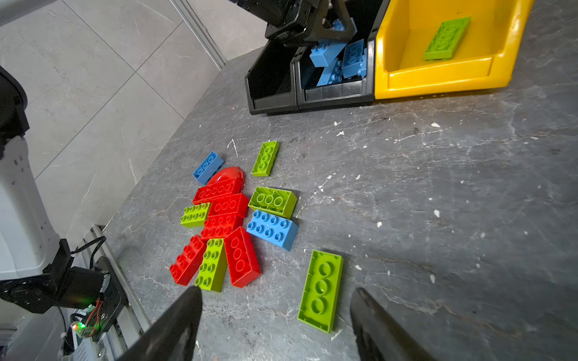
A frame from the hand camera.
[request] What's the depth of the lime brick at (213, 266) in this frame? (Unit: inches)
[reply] Depth: 10.7 in.
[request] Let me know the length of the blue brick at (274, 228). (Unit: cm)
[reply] I'd put the blue brick at (274, 228) at 6.5 cm.
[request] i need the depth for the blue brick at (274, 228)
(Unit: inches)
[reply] Estimated at 10.0 in.
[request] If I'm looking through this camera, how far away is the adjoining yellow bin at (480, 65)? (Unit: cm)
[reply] The depth is 20.0 cm.
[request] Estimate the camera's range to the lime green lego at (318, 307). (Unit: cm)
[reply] That's 19.4 cm.
